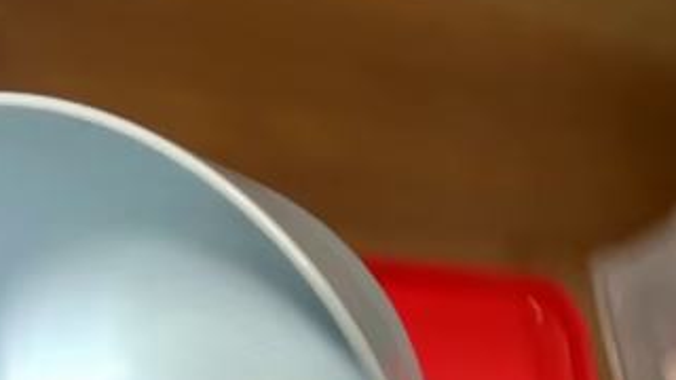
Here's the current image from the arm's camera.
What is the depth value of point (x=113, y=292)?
approximately 14 cm
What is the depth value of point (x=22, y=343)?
approximately 14 cm
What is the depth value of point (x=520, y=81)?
approximately 62 cm
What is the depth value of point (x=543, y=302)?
approximately 52 cm
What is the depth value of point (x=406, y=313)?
approximately 47 cm
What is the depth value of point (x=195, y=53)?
approximately 50 cm
